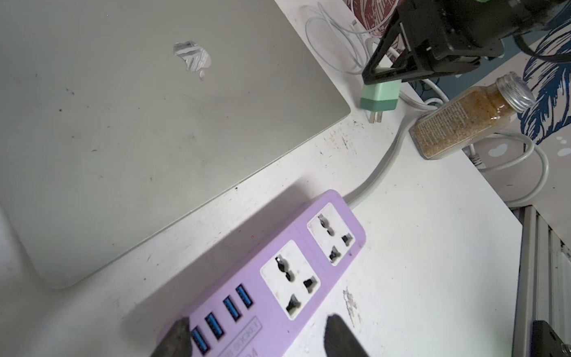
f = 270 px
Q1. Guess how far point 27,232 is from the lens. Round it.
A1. Depth: 0.12 m.

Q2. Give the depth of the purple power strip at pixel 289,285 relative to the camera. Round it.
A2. Looks like 0.17 m.

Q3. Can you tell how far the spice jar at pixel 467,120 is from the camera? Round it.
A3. The depth is 0.34 m.

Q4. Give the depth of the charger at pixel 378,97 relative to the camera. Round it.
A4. 0.30 m or so.

